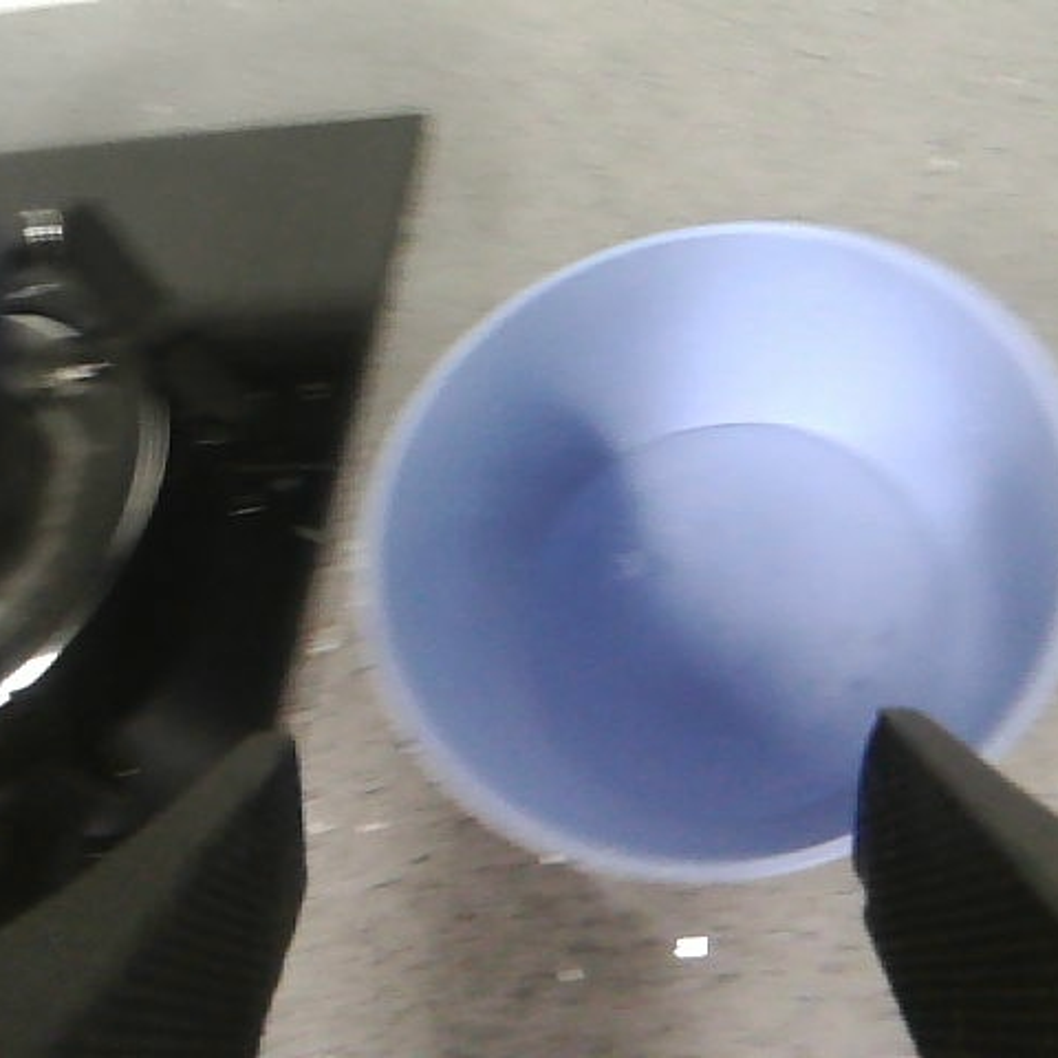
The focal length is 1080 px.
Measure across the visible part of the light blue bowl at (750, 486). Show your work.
Real size ~ 14.8 cm
Opposite edges: (421, 745), (1034, 342)
Size in the image = sqrt((1034 - 421)**2 + (745 - 342)**2) = 734 px
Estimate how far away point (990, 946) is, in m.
0.085
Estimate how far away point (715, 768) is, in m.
0.255
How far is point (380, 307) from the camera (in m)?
0.360
